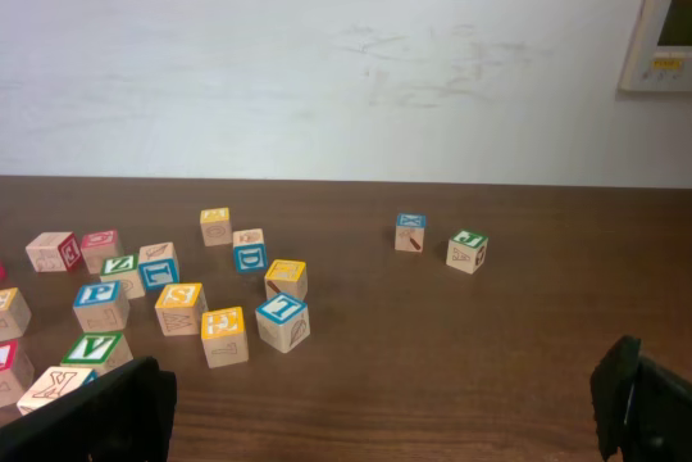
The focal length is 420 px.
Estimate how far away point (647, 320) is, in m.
0.369
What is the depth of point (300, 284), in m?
0.376
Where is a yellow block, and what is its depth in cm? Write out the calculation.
Position in the image: (180, 308)
Endpoints: (181, 282), (181, 335)
Size in the image = 335 − 282 = 53 px
Real size ≈ 4.4 cm
Depth = focal length × real size ÷ size in the image = 420 × 4.4 ÷ 53 = 34.9 cm
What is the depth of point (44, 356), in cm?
32.6
